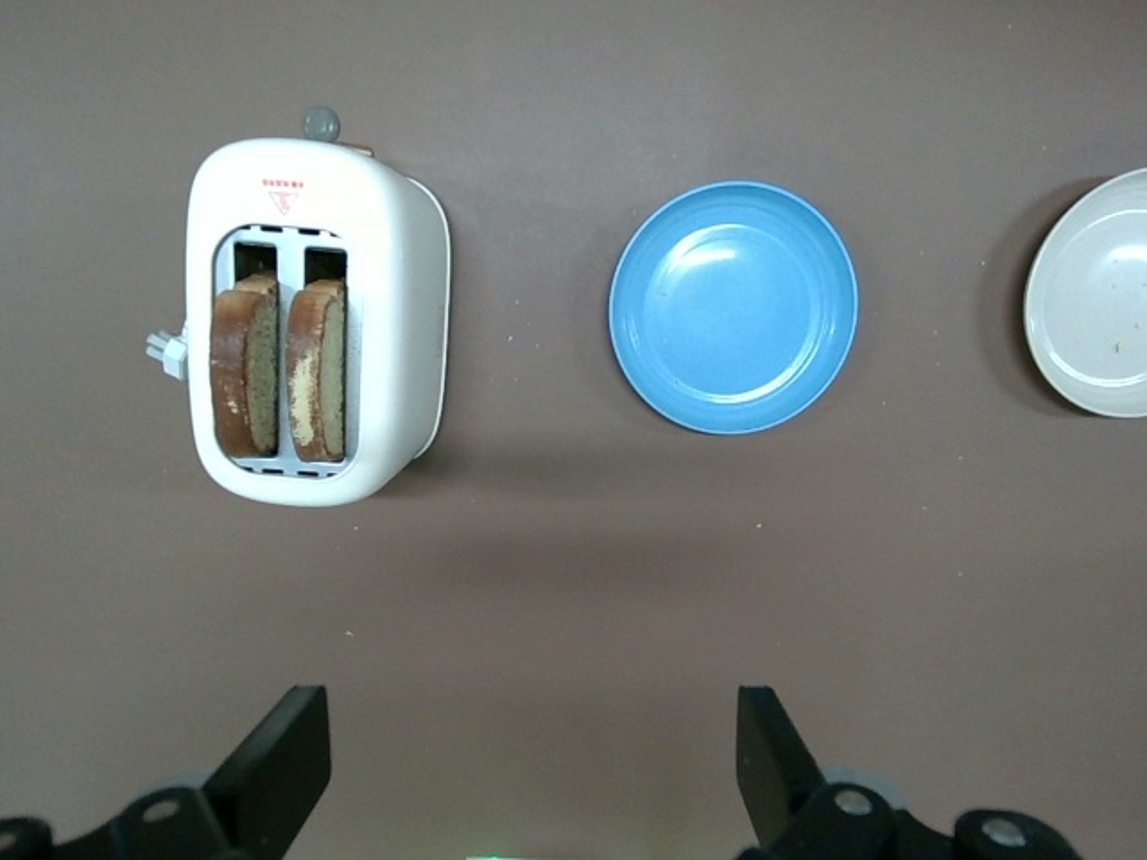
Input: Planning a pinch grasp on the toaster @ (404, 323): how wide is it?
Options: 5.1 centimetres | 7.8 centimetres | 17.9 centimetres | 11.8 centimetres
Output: 17.9 centimetres
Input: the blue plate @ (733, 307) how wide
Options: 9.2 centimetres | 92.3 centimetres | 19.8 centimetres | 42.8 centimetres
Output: 19.8 centimetres
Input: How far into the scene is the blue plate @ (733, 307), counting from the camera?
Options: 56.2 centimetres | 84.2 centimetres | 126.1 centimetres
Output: 56.2 centimetres
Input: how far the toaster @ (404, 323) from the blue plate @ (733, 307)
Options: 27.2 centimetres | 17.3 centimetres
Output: 27.2 centimetres
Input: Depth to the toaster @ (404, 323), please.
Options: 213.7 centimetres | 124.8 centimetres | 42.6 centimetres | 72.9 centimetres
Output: 42.6 centimetres
